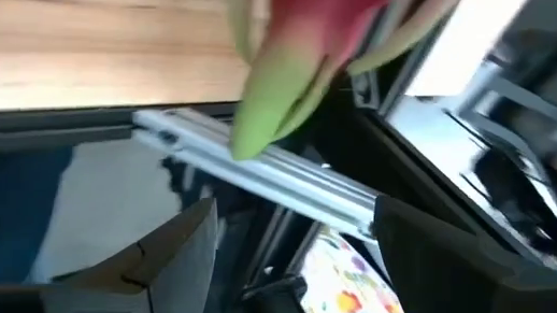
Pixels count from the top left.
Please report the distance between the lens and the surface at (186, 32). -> 0.168 metres
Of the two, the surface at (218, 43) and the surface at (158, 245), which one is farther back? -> the surface at (218, 43)
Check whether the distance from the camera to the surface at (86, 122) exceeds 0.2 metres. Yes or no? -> no
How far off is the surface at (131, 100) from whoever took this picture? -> 0.174 metres
